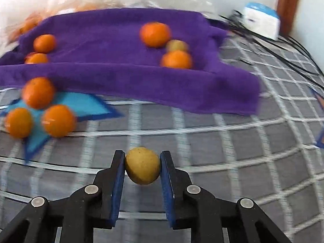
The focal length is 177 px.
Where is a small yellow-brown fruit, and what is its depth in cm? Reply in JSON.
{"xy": [142, 169], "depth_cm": 10.3}
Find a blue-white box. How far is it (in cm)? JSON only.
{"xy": [260, 19], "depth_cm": 29.0}
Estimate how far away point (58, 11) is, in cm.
36.0
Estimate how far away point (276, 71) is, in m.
0.216
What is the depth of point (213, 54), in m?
0.188
